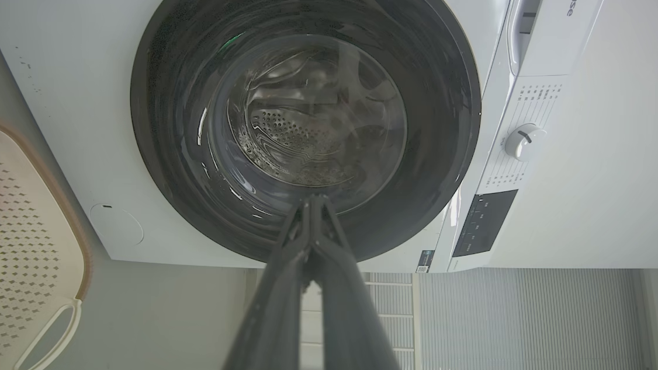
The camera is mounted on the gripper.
- How far is point 199,339 from where the picture was taken?
A. 108.8 cm
B. 66.5 cm
- A
- For point 203,168 and point 305,157, which is farther from the camera?
A. point 305,157
B. point 203,168
- A
- the depth at point 402,152?
A. 46.2 cm
B. 68.8 cm
C. 31.0 cm
- A
- Please determine how far apart point 305,157 and point 243,131 are.
A. 6.6 cm
B. 3.6 cm
C. 21.5 cm
D. 11.9 cm
- D
- Range to point 436,150?
A. 199.8 cm
B. 119.4 cm
C. 71.3 cm
D. 42.6 cm
- D
- What depth would a depth sensor at the camera report for point 243,131?
A. 129.2 cm
B. 80.3 cm
C. 49.9 cm
D. 31.1 cm
- C
